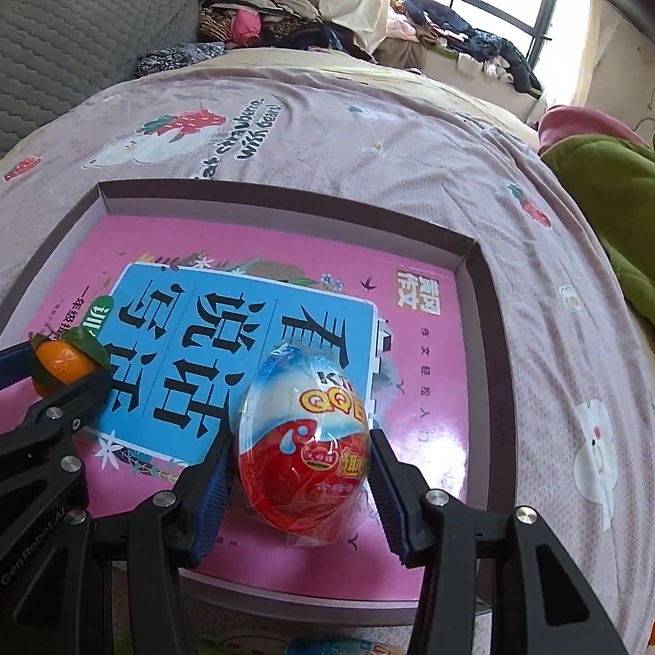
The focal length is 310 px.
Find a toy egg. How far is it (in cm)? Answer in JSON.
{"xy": [303, 436], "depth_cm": 9.1}
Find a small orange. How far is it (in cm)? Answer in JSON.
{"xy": [65, 362], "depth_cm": 11.3}
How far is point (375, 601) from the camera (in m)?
0.107
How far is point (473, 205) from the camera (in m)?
0.258
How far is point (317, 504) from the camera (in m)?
0.090
